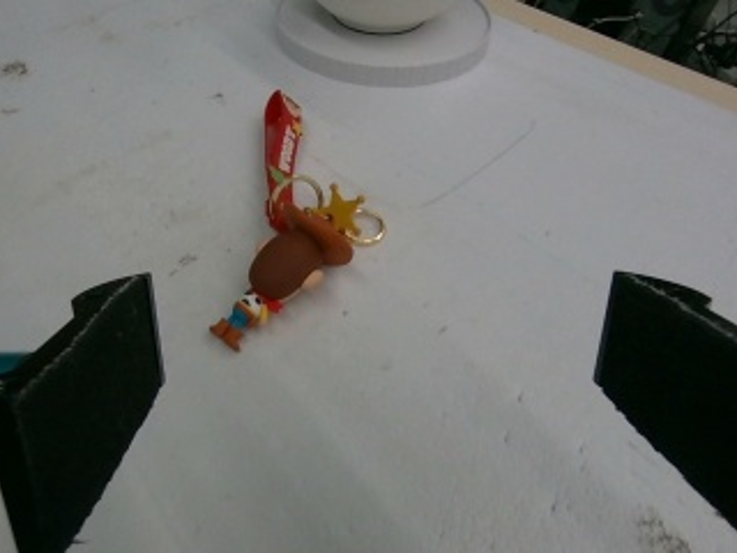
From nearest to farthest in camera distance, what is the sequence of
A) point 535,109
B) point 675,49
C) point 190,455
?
point 190,455, point 535,109, point 675,49

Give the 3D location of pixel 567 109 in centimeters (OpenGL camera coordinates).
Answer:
(13.2, 11.1, -34.5)

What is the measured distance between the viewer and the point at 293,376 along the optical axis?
0.205 meters

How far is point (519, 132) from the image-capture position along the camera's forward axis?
32.4cm

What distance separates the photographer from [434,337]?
0.730 feet

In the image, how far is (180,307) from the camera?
221 mm

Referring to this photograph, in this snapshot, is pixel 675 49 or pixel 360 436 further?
pixel 675 49

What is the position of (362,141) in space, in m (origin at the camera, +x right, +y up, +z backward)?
(-0.004, 0.083, -0.307)

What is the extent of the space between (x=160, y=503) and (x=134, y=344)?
0.373 ft

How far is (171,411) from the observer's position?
0.625ft

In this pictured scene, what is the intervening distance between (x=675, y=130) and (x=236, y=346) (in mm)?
309

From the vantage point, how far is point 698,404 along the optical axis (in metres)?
0.079

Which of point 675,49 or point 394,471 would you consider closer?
point 394,471

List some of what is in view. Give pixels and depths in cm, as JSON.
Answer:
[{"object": "keychain", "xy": [291, 261], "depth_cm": 21.6}]

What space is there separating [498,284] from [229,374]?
5.16 inches

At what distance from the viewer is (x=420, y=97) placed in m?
0.342

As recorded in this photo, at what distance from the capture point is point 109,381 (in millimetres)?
75

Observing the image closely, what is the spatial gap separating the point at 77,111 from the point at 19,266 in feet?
0.436
